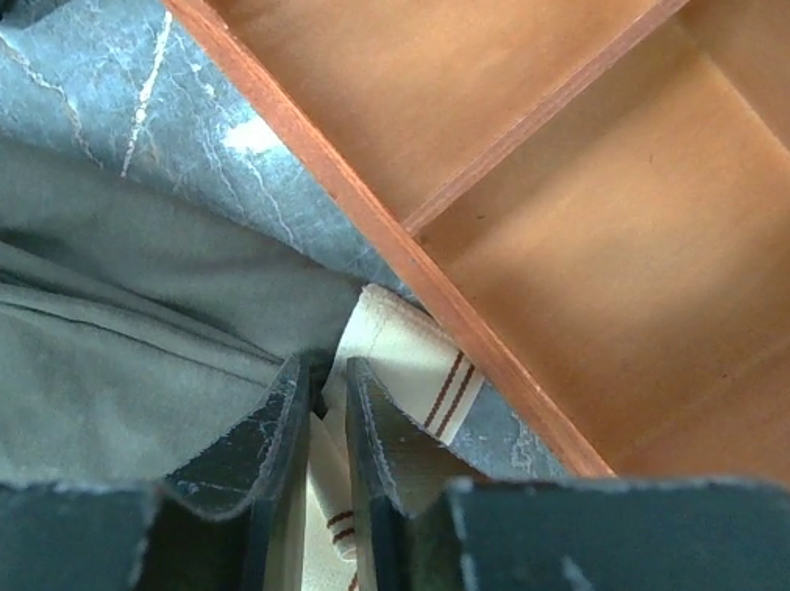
<question>left or right for the brown wooden compartment tray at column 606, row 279
Return JSON.</question>
<answer>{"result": "right"}</answer>
<question>does the gripper's pointing line pass within 3 cm of the cloth at column 53, row 322
Return JSON.</question>
<answer>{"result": false}</answer>
